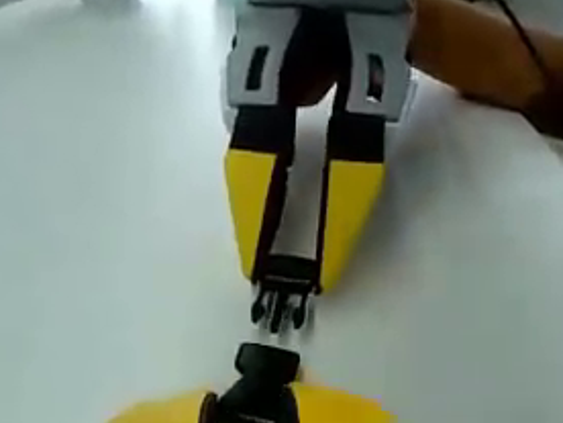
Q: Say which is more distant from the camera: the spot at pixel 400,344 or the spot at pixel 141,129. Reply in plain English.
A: The spot at pixel 141,129, by depth.
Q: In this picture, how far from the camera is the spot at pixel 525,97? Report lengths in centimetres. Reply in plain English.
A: I'd say 29.9 centimetres.
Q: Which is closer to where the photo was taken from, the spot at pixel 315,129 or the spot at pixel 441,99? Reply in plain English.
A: The spot at pixel 315,129 is nearer the lens.
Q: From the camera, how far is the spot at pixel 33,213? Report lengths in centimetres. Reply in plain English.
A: It's about 20.6 centimetres away.
